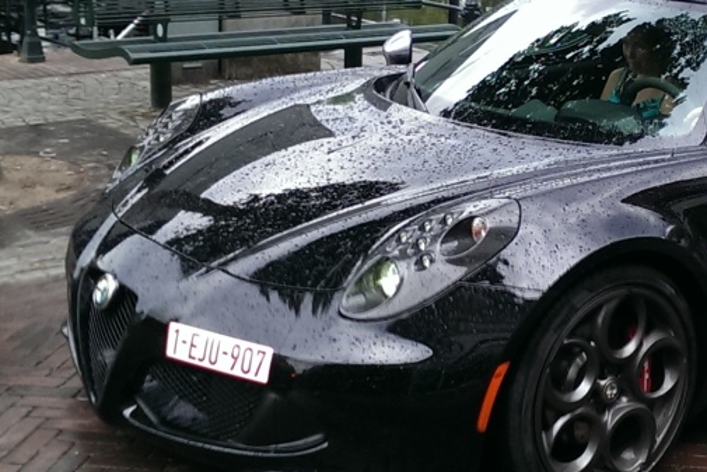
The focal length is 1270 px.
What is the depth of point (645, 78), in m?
4.047
